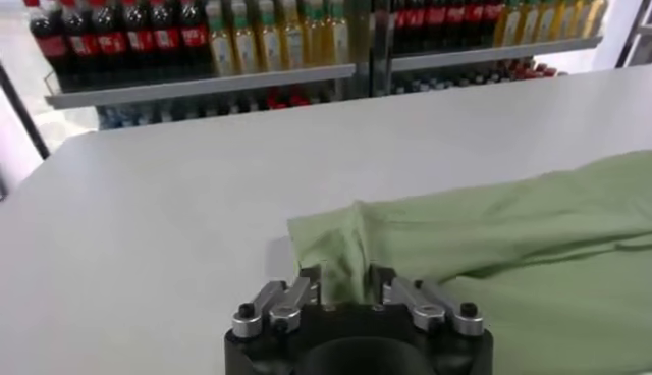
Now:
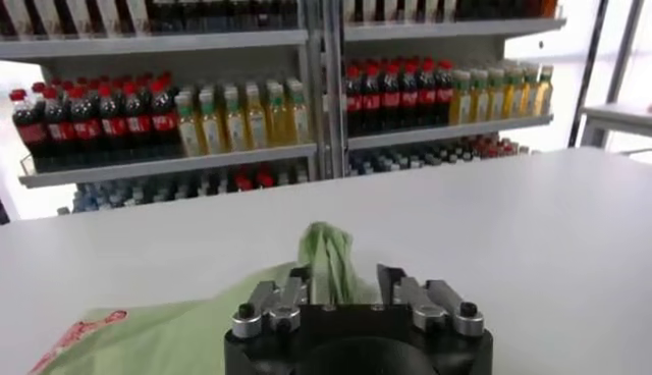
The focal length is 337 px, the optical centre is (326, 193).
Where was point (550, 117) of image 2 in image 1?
[599, 39]
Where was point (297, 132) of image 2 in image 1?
[336, 51]
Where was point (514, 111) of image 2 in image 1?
[563, 31]
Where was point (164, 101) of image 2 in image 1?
[194, 11]
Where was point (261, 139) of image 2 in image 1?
[297, 58]
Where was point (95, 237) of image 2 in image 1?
[181, 148]
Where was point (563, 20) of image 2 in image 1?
out of view
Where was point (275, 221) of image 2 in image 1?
[368, 132]
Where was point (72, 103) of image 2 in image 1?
[94, 12]
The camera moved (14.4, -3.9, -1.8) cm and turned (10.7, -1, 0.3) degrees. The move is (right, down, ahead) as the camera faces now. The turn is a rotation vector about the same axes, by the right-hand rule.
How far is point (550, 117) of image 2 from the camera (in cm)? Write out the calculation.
Same point in image 1: (599, 39)
Lens distortion: small
Without the rotation = (599, 39) rotated by (-10.7, 1, -0.3) degrees = (590, 107)
Shift in x = 590 - 550 = 40 px
Pixels from centre = 590 - 326 = 264 px
Depth = (focal length · move right - pixels from centre · move ahead) / shift = (337 · 14.4 - 264 · (-1.8)) / 40 = (4852.8 - (-475.2)) / 40 = 5328 / 40 = 133.2 cm
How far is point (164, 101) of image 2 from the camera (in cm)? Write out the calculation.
Same point in image 1: (194, 11)
Lens distortion: small
Without the rotation = (194, 11) rotated by (-10.7, 1, -0.3) degrees = (210, 87)
Shift in x = 210 - 164 = 46 px
Pixels from centre = 210 - 326 = -116 px
Depth = (focal length · move right - pixels from centre · move ahead) / shift = (337 · 14.4 - (-116) · (-1.8)) / 46 = (4852.8 - 208.8) / 46 = 4644 / 46 = 101.0 cm
